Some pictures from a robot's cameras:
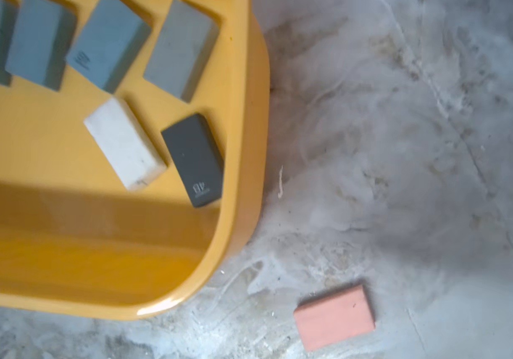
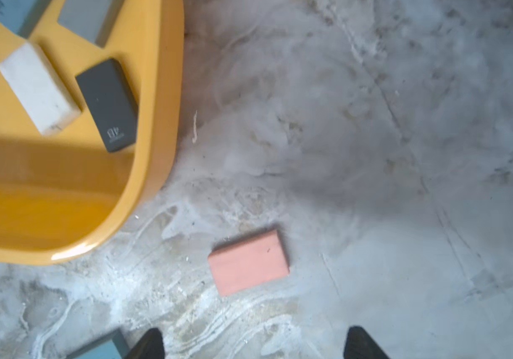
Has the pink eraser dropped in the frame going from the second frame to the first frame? Yes.
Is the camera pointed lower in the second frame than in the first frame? Yes.
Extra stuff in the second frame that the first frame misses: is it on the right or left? Right.
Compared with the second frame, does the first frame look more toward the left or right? Left.
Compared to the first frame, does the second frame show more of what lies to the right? Yes.
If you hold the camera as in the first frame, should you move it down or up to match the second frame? Down.
